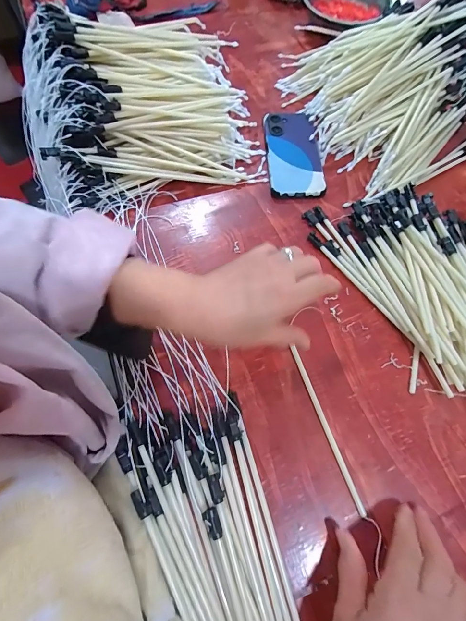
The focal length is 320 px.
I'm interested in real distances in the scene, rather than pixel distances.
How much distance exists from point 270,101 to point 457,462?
0.58 meters

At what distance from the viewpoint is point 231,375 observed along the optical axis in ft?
1.15

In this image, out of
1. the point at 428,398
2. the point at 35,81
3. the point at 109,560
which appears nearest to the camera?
the point at 109,560

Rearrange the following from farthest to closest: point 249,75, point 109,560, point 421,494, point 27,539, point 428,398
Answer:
point 249,75
point 428,398
point 421,494
point 109,560
point 27,539

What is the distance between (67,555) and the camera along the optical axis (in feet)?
0.57

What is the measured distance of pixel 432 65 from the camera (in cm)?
44.4

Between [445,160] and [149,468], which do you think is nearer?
[149,468]

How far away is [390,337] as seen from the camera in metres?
0.37

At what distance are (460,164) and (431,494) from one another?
0.47 metres

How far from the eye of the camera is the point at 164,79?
0.44 meters

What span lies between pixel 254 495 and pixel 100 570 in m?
0.16

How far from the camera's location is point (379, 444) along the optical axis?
328 mm

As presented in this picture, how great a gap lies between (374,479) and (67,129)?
52.0 cm

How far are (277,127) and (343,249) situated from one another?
231mm

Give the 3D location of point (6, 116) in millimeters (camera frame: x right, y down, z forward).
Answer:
(-857, -739, 1224)

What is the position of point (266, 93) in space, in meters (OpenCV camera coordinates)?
(0.058, -0.368, 0.536)

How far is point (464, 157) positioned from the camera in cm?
48.5

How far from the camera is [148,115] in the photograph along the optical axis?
40.8cm

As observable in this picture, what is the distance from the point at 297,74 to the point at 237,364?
49.6 cm

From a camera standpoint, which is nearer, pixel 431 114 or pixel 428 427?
pixel 428 427

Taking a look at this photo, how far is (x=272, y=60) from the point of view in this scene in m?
0.58

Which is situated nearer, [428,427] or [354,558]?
[354,558]

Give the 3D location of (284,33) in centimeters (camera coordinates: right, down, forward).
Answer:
(10.2, -54.2, 61.4)
